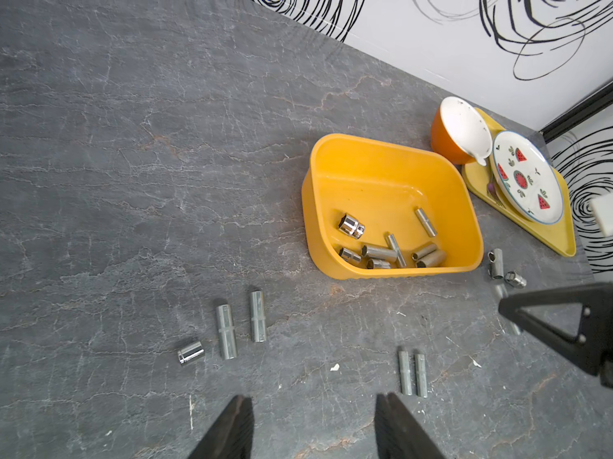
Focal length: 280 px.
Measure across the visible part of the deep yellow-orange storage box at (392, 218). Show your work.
Real size ≈ 16.9 cm
Endpoints: (389, 143), (395, 277)
Size in the image = √((395 - 389)² + (277 - 143)²) = 134 px
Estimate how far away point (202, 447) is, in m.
0.069
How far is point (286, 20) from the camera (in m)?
0.462
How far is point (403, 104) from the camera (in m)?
0.515
